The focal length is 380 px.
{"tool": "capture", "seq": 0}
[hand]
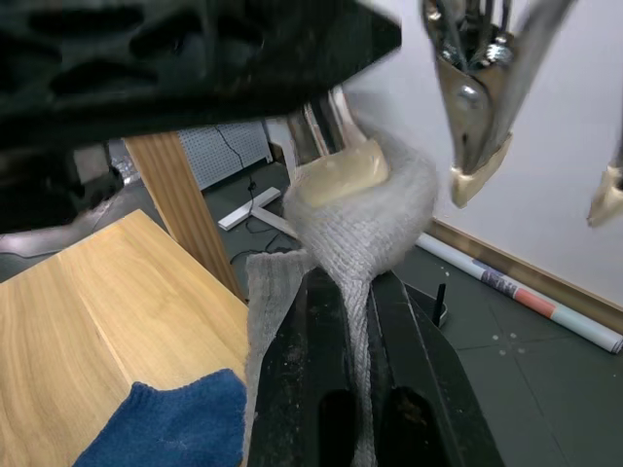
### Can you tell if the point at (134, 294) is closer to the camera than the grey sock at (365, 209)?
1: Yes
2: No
2: No

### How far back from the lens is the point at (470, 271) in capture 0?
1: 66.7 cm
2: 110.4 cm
2: 110.4 cm

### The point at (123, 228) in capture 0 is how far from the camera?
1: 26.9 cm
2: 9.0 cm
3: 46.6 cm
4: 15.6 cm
3: 46.6 cm

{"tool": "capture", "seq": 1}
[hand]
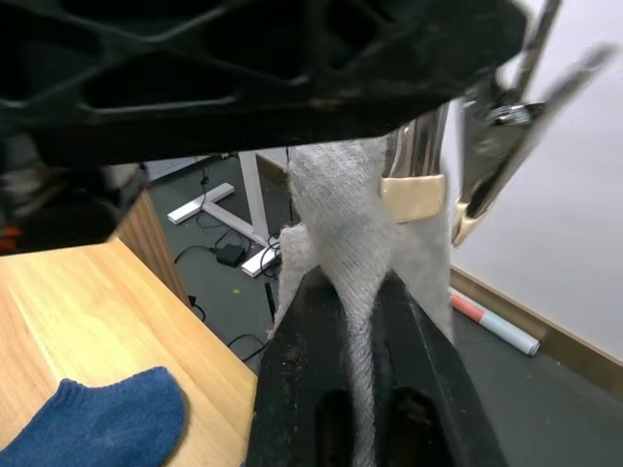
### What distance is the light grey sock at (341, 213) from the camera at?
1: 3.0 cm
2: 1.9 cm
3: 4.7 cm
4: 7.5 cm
4: 7.5 cm

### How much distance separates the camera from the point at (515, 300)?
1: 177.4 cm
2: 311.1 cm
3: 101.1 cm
3: 101.1 cm

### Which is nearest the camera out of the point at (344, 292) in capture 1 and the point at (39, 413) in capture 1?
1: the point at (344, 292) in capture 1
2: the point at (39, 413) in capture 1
1: the point at (344, 292) in capture 1

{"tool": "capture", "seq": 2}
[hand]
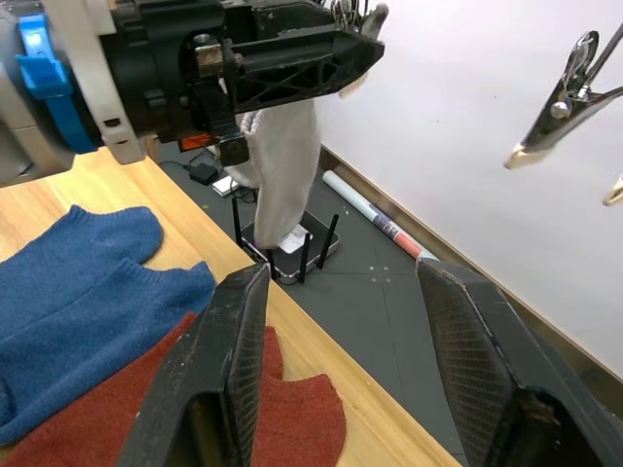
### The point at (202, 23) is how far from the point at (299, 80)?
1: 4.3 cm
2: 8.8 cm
1: 4.3 cm

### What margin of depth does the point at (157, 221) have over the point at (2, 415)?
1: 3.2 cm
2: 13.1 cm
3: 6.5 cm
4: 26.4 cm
2: 13.1 cm

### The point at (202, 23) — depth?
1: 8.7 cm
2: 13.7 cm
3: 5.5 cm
2: 13.7 cm

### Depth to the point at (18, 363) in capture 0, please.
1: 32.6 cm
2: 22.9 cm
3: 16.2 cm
1: 32.6 cm

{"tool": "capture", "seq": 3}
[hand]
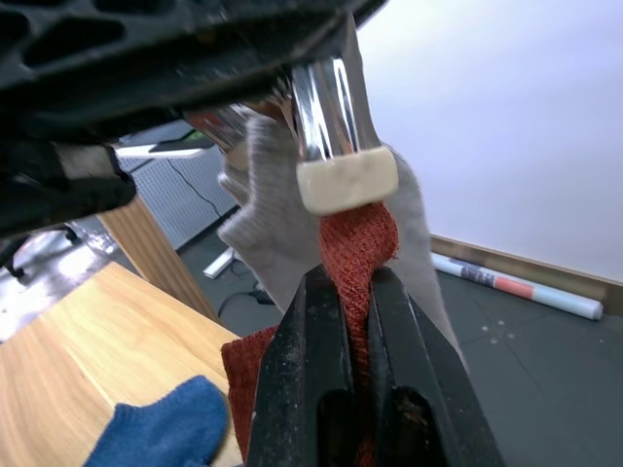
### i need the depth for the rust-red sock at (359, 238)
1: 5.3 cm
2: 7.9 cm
2: 7.9 cm

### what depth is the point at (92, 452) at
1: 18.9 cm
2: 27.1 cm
2: 27.1 cm

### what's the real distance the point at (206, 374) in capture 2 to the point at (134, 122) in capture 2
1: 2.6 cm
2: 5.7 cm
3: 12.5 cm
3: 12.5 cm

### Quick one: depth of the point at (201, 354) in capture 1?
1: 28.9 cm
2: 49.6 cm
1: 28.9 cm

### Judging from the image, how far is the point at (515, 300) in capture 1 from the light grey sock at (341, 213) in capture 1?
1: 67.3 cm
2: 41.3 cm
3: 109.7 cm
3: 109.7 cm

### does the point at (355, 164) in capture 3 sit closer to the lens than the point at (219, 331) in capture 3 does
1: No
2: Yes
2: Yes

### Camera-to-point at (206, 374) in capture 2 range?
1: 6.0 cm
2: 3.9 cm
1: 6.0 cm

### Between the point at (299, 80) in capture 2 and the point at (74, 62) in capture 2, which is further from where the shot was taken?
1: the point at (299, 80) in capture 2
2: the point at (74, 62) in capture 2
1: the point at (299, 80) in capture 2

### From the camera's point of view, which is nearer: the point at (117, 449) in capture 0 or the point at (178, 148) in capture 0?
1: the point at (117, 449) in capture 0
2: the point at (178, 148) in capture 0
1: the point at (117, 449) in capture 0

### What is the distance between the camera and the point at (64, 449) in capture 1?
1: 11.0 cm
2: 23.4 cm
2: 23.4 cm

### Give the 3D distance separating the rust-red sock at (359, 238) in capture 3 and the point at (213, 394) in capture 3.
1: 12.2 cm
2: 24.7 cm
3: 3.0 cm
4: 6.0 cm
2: 24.7 cm

